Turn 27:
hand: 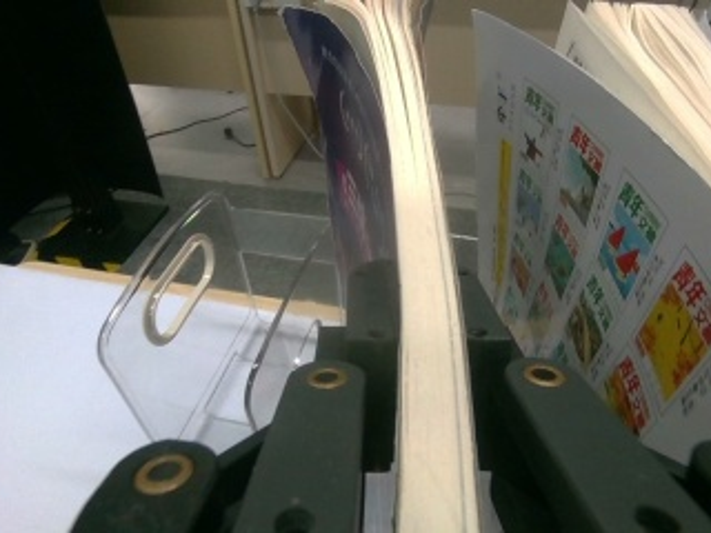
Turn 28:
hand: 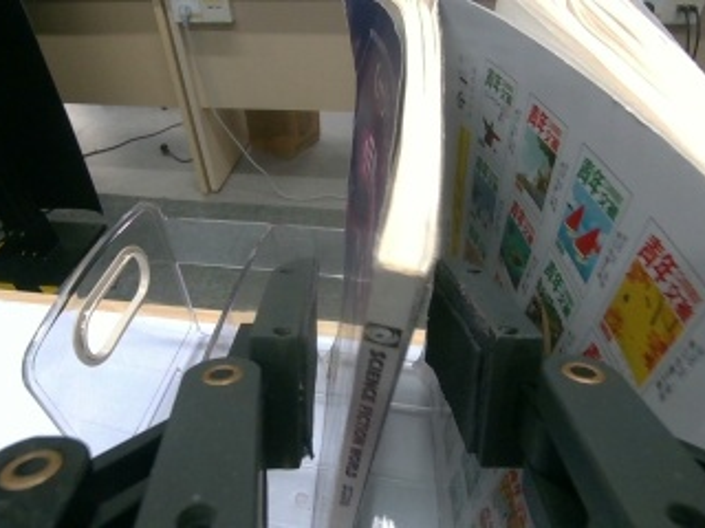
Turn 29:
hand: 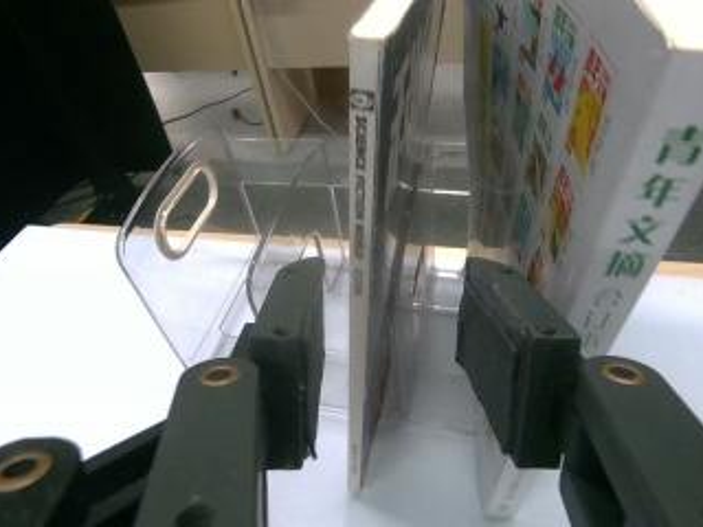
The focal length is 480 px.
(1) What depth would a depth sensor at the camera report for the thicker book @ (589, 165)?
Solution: Around 4.9 in.
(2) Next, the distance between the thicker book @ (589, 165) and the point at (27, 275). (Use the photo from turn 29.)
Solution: approx 20.9 in
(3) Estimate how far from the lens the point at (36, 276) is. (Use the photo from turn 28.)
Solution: Roughly 54.2 in from the viewpoint.
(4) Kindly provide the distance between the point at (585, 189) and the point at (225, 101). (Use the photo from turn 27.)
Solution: Close to 93.6 in.
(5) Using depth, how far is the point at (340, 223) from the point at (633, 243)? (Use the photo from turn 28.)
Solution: Straight line: 59.8 in.
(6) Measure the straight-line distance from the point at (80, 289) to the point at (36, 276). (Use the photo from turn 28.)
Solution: I get 54.5 in.
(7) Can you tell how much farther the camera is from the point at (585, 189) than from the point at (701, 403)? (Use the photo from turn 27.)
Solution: Something like 2.2 in.
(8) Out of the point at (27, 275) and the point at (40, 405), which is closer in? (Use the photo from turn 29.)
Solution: I'd say the point at (40, 405).
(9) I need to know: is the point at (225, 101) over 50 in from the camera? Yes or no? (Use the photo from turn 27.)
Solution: Yes
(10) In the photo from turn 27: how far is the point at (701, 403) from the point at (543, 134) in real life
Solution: I'd say 4.3 in.
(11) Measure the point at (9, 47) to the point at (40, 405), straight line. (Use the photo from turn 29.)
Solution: Around 51.4 in, point to point.
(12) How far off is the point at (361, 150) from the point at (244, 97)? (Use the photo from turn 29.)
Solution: 88.4 in or so.
